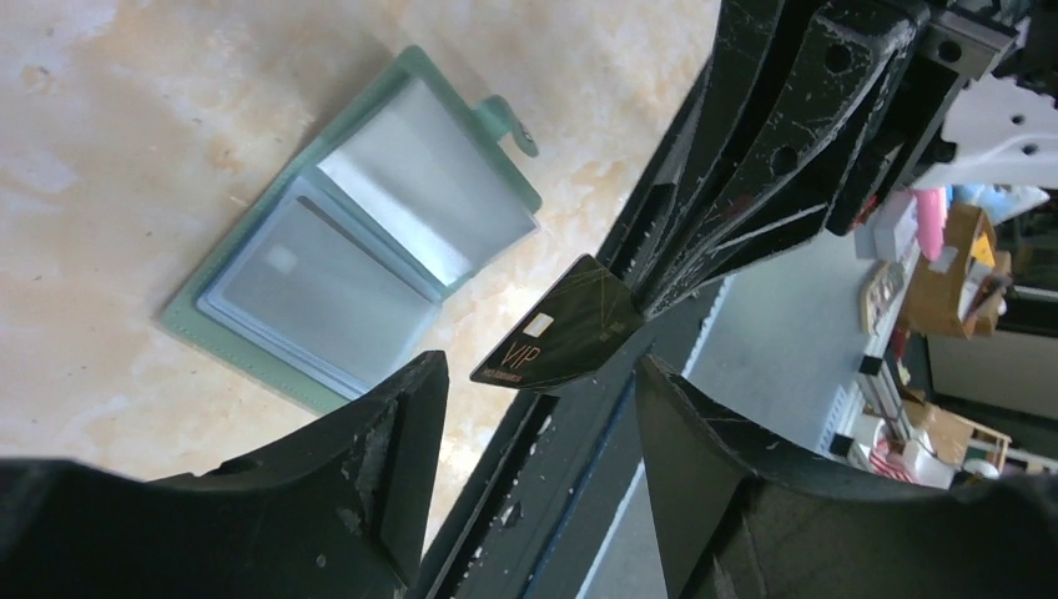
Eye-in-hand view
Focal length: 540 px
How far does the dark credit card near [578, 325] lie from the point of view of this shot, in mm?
185
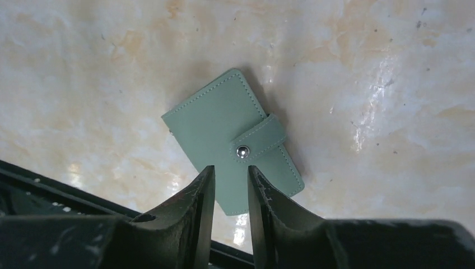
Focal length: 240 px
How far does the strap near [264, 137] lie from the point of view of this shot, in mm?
168
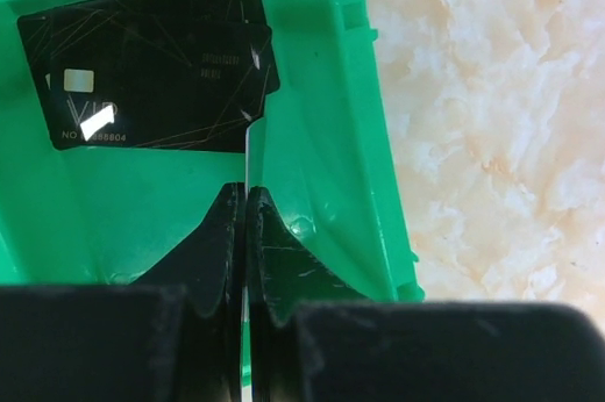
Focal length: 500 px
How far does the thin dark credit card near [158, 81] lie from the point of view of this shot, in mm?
194
